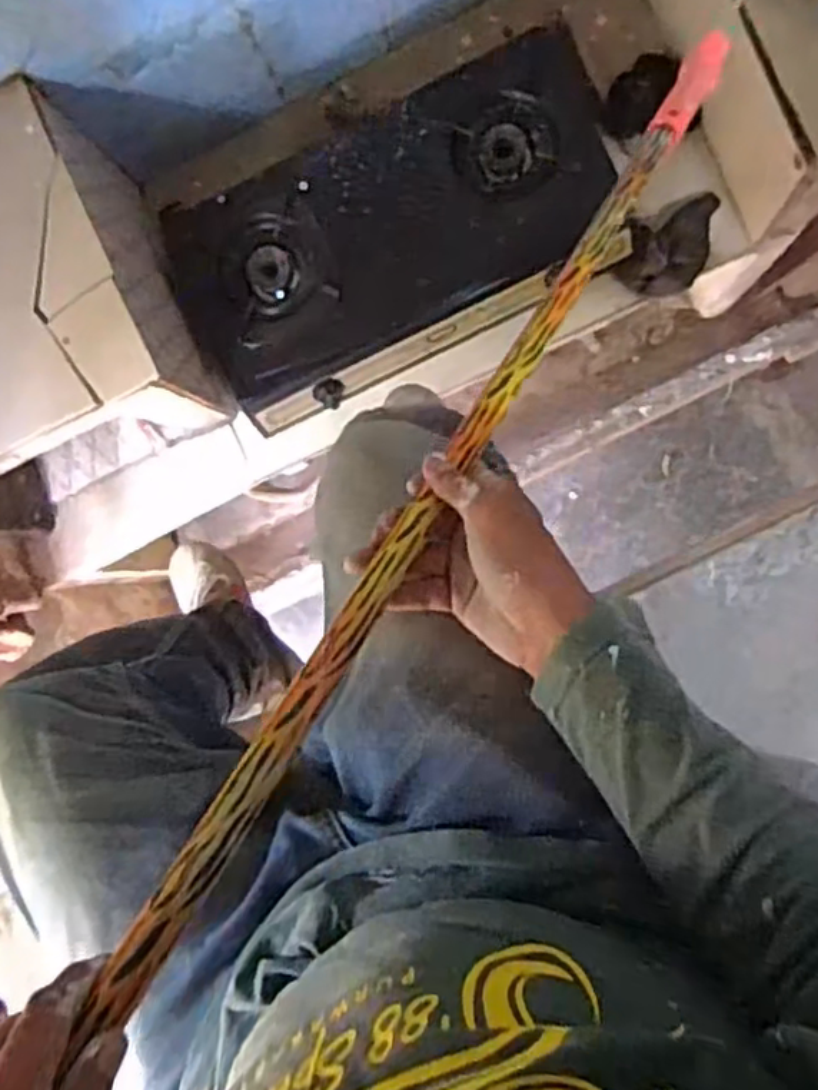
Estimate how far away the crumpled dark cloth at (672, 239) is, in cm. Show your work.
Edges: (613, 276), (718, 197)
True span: about 21.7 cm
Span in pixels = sqrt((718 - 613)^2 + (276 - 197)^2) = 131 px
Focal length: about 860 px
Distance = focal length * true span / span in pixels = 860 * 21.7 / 131 = 142.5 cm
